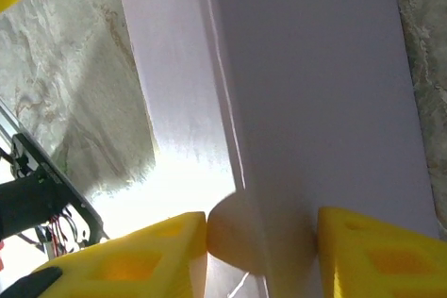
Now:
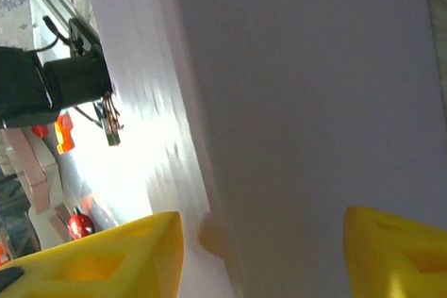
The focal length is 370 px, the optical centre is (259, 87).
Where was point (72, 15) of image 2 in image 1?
[16, 130]
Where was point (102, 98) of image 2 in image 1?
[48, 222]
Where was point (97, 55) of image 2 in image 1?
[45, 175]
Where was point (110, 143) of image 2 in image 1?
hidden
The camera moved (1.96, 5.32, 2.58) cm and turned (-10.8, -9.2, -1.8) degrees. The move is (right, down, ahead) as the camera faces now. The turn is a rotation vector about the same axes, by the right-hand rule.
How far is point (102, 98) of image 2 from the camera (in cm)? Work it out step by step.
Match in image 1: (48, 222)
Lens distortion: small
With the camera's turn undone = (48, 222) rotated by (10.8, 9.2, 1.8) degrees = (126, 136)
Shift in y = 136 − 98 = 38 px
Pixels from centre = 136 − 87 = 49 px
Depth = (focal length × move down − pixels from centre × move ahead) ÷ shift = (370 × 5.32 − 49 × 2.58) ÷ 38 = (1968.4 − 126.42) ÷ 38 = 1841.98 ÷ 38 = 48.5 cm
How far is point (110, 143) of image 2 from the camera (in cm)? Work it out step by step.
Match in image 1: hidden, so can't triangulate
Depth ≈ 51.2 cm
